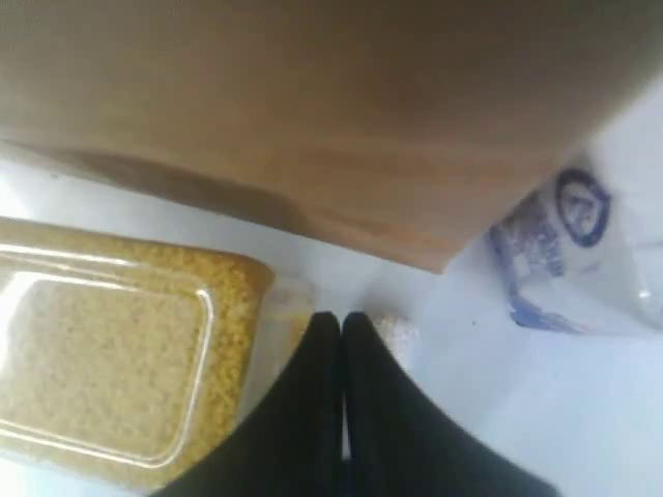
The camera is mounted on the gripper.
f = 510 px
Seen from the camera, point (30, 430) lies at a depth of 10 centimeters.
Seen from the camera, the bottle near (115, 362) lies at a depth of 10 centimeters.
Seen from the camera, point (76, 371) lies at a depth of 10 centimeters.
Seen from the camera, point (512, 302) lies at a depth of 17 centimeters.
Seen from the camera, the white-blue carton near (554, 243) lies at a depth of 10 centimeters.
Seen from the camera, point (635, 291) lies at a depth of 8 centimeters.
